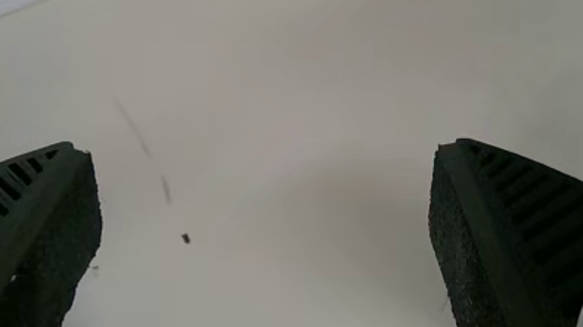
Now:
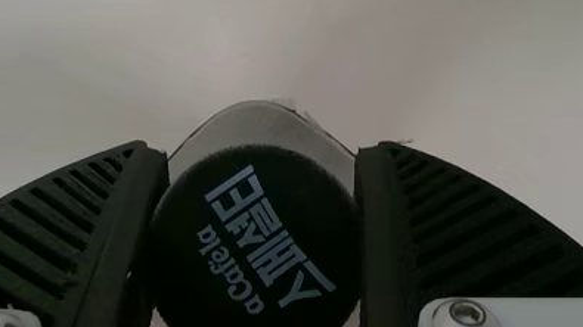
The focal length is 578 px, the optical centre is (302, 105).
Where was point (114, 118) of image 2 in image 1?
[377, 219]
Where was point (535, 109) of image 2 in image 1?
out of view
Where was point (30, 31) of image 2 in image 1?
[302, 159]
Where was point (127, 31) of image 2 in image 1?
[374, 151]
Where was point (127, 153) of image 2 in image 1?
on the gripper
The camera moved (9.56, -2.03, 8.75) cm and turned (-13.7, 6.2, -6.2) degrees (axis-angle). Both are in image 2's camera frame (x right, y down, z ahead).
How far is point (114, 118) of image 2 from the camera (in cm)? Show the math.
In image 1: (377, 219)
Lens distortion: small
Without the rotation = (377, 219) rotated by (13.7, -6.2, 6.2) degrees = (308, 83)
Parallax in x = 308 - 114 = 194 px
Pixels from centre = 308 - 302 = 6 px
Depth = (focal length * move right - pixels from centre * move ahead) / parallax = (578 * 9.56 - 6 * 8.75) / 194 = (5525.68 - 52.5) / 194 = 5473.18 / 194 = 28.2 cm
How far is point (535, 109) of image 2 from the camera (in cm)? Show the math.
In image 1: out of view, so can't triangulate
Depth by eye ≈ 29.8 cm
